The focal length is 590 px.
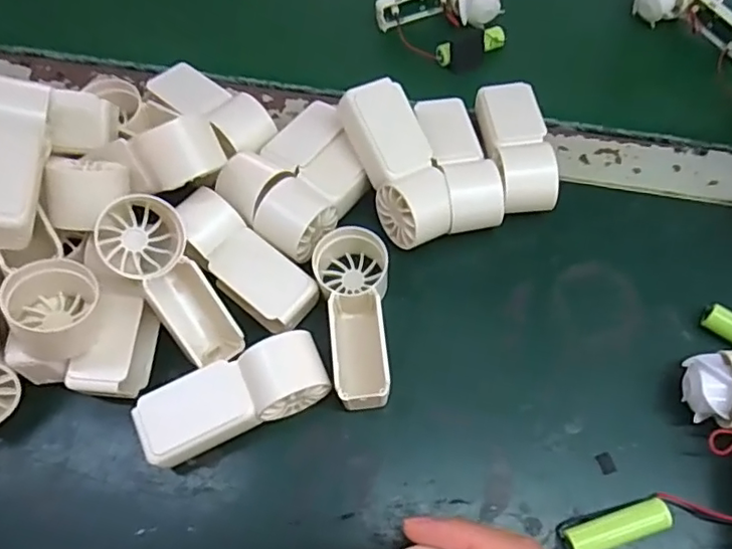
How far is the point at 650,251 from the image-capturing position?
1.121 ft

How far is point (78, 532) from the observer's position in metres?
0.295

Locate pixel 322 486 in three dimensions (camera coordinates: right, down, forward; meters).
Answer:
(-0.022, 0.106, 0.298)

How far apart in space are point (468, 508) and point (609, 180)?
220 mm

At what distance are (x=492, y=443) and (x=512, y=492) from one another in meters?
0.025

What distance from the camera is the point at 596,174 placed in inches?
14.67

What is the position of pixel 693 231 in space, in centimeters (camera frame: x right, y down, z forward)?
(19.7, -2.6, 34.8)

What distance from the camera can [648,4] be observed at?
0.432 m

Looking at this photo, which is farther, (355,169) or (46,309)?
(355,169)

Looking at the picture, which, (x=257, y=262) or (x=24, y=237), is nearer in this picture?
(x=24, y=237)

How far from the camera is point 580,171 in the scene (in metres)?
0.374

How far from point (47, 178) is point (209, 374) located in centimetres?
12.7

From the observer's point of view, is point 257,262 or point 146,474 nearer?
point 146,474

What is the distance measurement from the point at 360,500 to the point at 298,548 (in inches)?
1.45

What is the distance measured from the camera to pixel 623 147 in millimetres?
381

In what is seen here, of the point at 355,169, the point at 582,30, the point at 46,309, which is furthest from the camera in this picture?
the point at 582,30

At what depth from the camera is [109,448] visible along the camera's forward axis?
313 mm

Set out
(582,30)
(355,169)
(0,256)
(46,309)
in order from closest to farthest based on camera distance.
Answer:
(0,256) < (46,309) < (355,169) < (582,30)

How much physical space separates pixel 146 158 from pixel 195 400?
0.431 feet

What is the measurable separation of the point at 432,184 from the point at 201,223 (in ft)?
0.419

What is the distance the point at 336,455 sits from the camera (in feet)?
0.996

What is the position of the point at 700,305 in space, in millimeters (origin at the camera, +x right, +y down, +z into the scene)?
(191, 17, 330)

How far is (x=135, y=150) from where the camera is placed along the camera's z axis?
324mm
